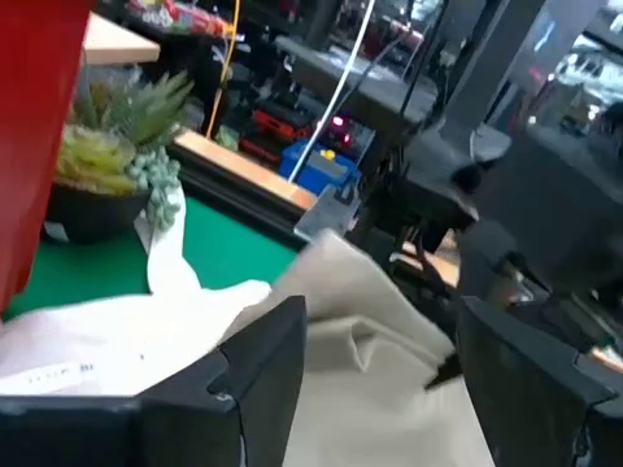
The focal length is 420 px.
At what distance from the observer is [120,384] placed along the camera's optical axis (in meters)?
0.232

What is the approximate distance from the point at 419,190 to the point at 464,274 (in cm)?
19.7

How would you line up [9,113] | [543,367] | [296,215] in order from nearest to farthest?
[543,367]
[9,113]
[296,215]

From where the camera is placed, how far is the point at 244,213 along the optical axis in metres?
0.447

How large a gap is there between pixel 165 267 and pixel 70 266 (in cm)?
6.2

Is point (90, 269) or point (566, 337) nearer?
point (566, 337)

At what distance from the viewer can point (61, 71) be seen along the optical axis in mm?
181

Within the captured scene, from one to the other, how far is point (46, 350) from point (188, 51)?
1873 millimetres

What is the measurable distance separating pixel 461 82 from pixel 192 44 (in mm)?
1731

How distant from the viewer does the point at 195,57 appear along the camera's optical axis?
1.881 m

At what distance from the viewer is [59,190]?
282 millimetres

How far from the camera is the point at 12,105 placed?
0.530 ft

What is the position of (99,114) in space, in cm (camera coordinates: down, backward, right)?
(-8.7, -31.6, -15.5)

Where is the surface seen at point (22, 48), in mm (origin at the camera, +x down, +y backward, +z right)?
(-65, -152, -101)

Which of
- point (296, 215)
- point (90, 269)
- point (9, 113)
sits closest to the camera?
point (9, 113)

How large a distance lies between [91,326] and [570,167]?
0.254 m

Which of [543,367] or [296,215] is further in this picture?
[296,215]

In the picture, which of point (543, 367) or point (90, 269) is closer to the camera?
point (543, 367)

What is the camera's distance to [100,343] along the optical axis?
0.245m

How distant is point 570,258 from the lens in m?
0.129

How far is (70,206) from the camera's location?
0.958 ft

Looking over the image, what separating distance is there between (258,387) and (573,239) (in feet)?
0.371

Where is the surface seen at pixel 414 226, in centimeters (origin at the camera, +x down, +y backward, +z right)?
(-0.7, -42.6, 10.6)
